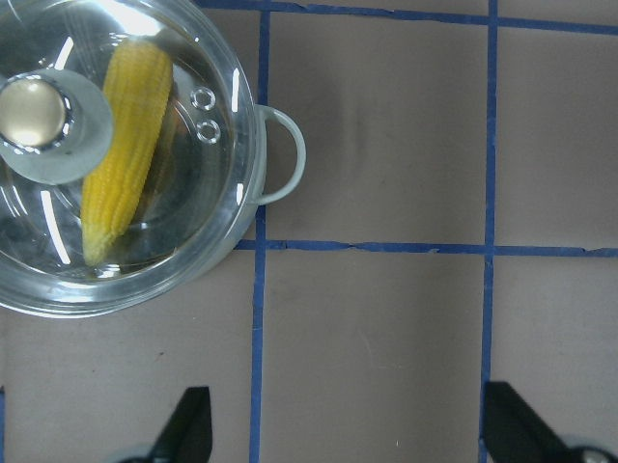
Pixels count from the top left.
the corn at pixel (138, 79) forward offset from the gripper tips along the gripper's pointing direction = 7.9 inches
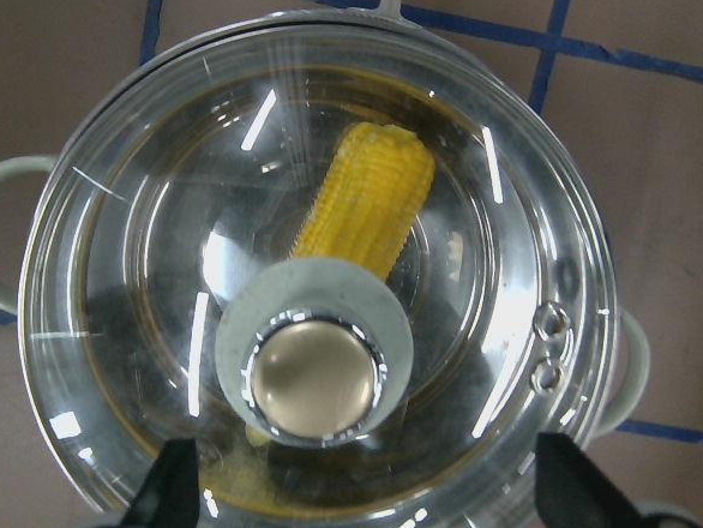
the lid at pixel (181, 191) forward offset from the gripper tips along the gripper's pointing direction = 6.1 inches
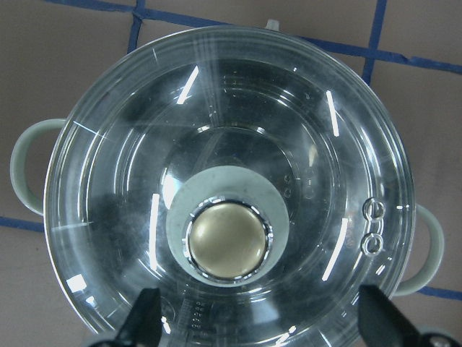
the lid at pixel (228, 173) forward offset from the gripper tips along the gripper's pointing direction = 1.2 inches
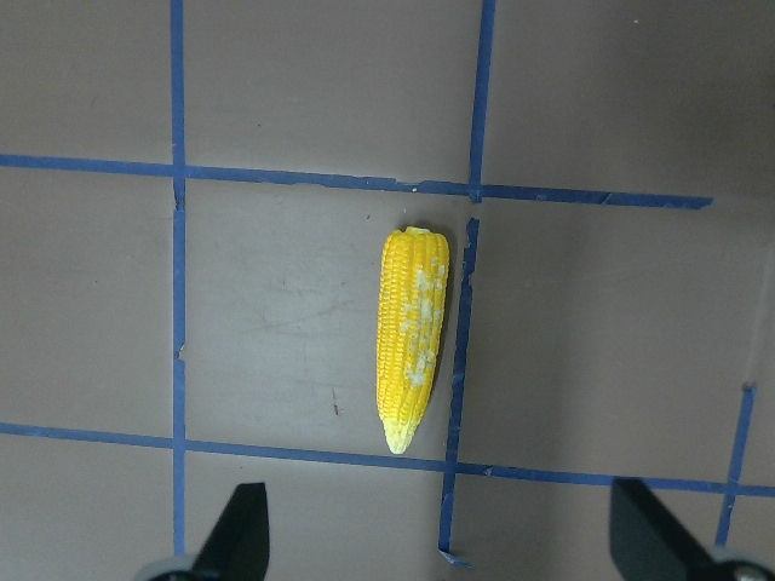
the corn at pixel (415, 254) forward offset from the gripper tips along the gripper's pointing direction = 10.4 inches
